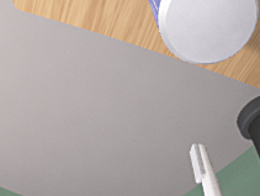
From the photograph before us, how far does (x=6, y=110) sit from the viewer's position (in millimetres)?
343

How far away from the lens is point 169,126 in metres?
0.37

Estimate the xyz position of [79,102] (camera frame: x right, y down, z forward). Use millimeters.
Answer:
(-72, 8, 334)

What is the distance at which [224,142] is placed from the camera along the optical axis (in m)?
0.41

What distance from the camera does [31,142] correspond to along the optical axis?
0.39 m

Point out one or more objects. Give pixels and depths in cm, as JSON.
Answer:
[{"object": "can", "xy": [200, 6], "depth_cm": 13.7}]

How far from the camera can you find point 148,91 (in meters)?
0.33

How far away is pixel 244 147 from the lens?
42.6 cm

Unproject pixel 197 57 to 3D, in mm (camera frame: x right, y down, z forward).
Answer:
(48, -28, 161)

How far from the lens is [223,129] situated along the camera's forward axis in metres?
0.39

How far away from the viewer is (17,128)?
1.217 feet
